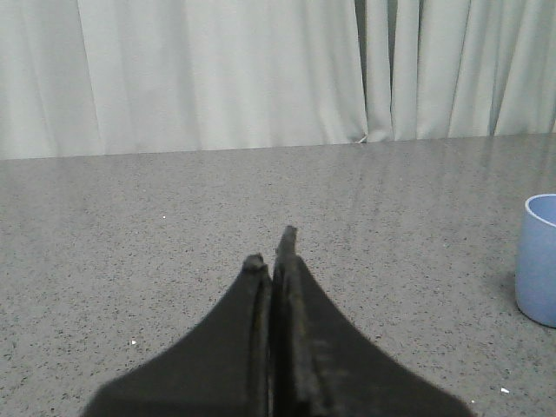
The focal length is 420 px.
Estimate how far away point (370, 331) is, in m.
0.39
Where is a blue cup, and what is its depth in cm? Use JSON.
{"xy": [535, 274], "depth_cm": 38.0}
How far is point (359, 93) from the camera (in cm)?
83.0
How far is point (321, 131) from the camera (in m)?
0.87
